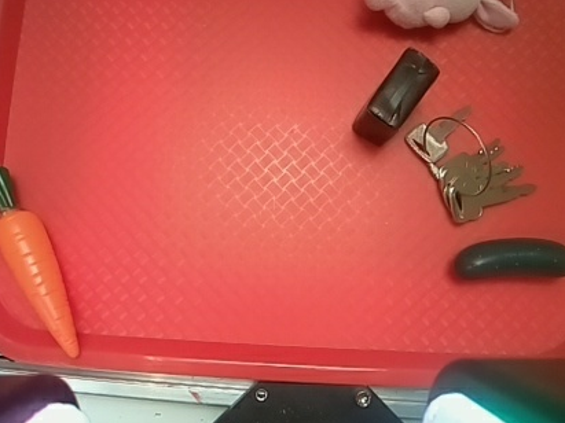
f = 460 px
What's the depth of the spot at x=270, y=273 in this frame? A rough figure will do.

About 271 mm.

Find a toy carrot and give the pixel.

x=32, y=260

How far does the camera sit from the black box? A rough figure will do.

About 253 mm.

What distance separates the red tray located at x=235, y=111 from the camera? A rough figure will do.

About 285 mm.

